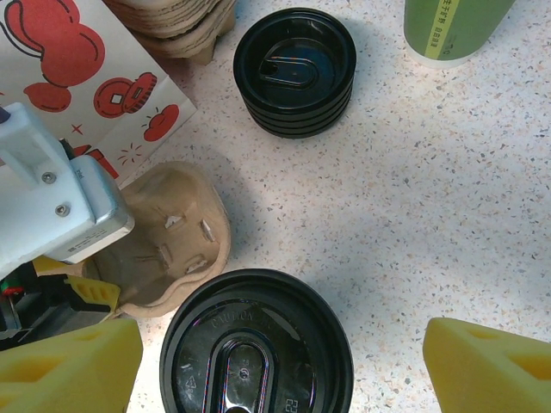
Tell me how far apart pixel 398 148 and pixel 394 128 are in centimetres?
1.8

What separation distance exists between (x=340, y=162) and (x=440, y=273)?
0.370ft

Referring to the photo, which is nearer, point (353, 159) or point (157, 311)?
point (157, 311)

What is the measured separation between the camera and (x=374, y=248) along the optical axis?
255mm

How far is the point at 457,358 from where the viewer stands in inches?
3.02

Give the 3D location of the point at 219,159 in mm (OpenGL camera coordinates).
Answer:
(-51, 45, -302)

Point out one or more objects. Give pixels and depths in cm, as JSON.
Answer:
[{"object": "takeout coffee", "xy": [256, 343], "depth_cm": 14.1}]

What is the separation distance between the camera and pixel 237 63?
0.821ft

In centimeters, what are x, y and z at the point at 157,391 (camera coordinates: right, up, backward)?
(-9.5, -14.4, -26.5)

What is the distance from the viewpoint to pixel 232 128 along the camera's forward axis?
307 mm

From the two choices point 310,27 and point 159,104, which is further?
point 159,104

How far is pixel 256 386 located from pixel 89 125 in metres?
0.22

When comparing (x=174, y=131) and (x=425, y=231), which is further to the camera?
(x=174, y=131)

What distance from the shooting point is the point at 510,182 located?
24.4 cm

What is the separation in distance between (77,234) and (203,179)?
11.5 cm

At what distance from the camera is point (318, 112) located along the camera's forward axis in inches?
9.33

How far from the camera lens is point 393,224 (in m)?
0.26

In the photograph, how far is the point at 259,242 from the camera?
27.6 centimetres
